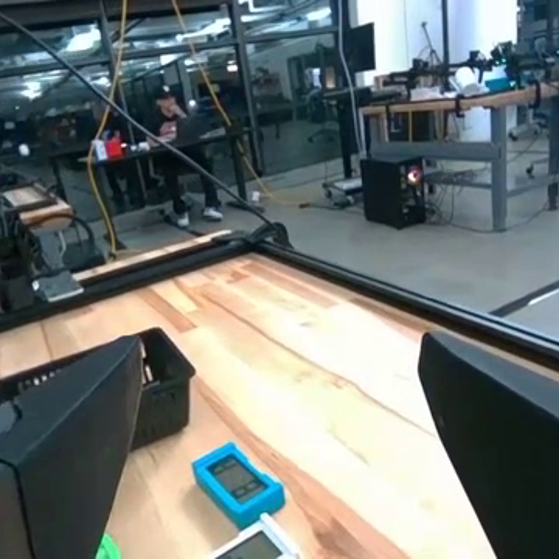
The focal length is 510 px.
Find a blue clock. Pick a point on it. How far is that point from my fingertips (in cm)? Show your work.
Where the fingertips would meet: at (294, 363), depth ≈ 10.9 cm
Blue clock: at (246, 494), depth ≈ 32.1 cm
Forward = object depth - fingertip depth = 32.1 - 10.9 = 21.2 cm
Right of the fingertips ≈ -1.0 cm
Down from the fingertips ≈ 12.0 cm
Total distance = √(forward² + right² + down²) = √(21.2² + (-1.0)² + 12.0²) = 24.4 cm
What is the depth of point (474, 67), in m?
3.106
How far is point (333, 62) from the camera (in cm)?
438.4
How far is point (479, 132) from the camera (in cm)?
351.1
